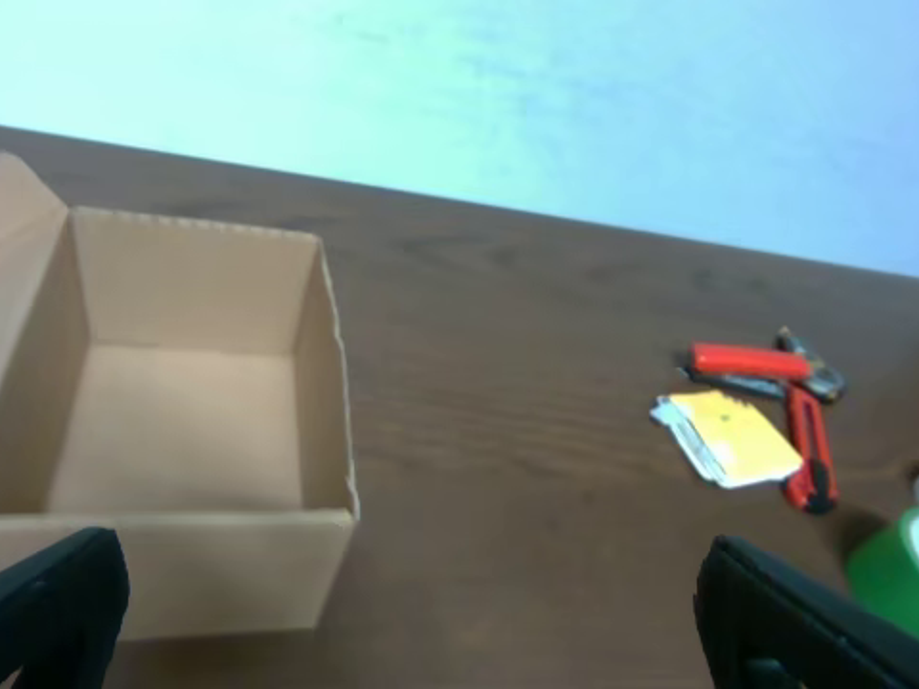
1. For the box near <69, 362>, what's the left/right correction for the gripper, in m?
0.186 meters left
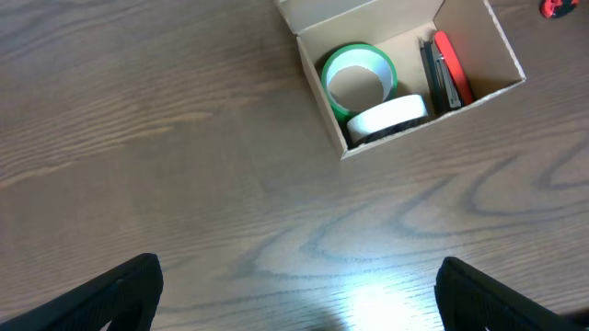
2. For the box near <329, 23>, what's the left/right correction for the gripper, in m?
0.036 meters right
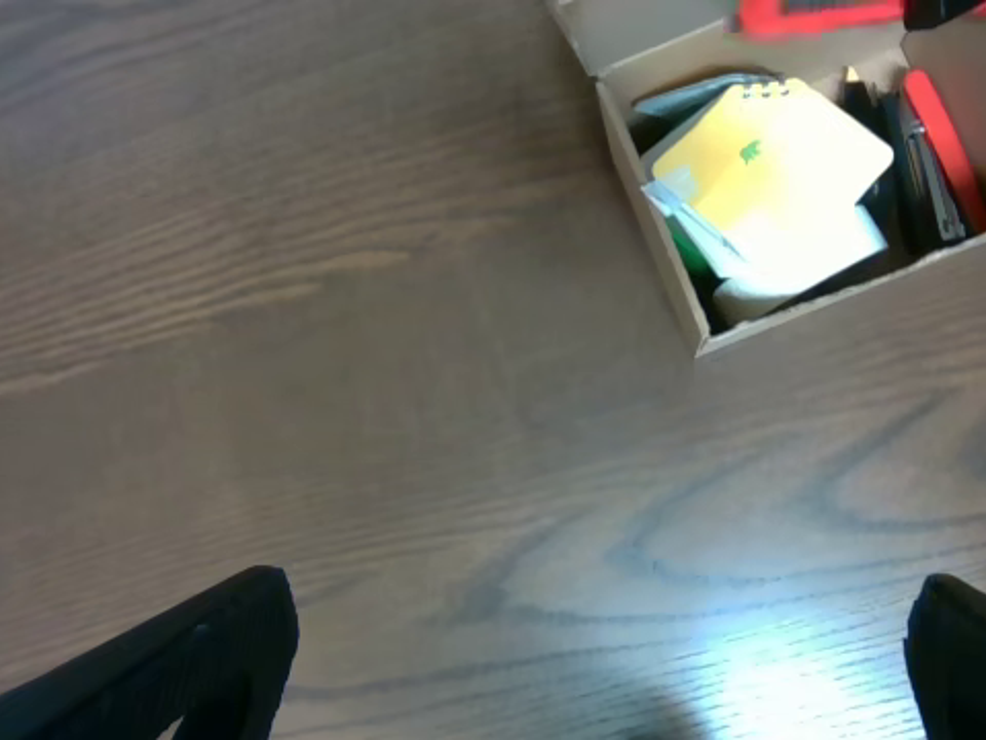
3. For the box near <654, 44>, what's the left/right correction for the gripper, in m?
0.028 meters right
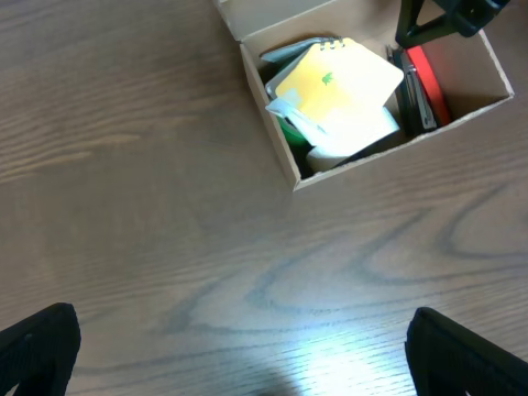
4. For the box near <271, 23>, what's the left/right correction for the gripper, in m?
0.028 meters right
